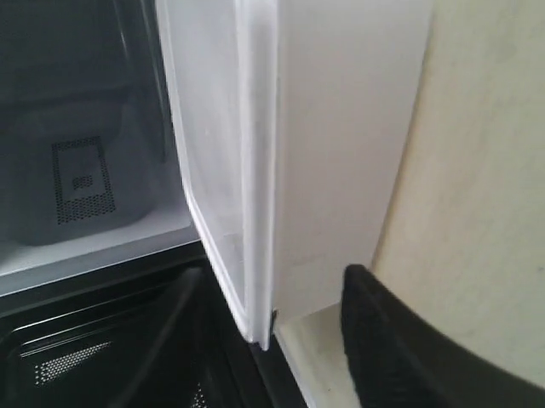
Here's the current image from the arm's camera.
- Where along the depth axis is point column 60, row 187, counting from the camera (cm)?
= 45.6
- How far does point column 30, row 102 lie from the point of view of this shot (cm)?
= 50.6
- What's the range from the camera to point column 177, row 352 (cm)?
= 9.6
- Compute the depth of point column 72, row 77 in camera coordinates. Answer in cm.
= 51.5
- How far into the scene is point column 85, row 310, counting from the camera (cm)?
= 33.7
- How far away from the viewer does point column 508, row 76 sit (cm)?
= 11.0
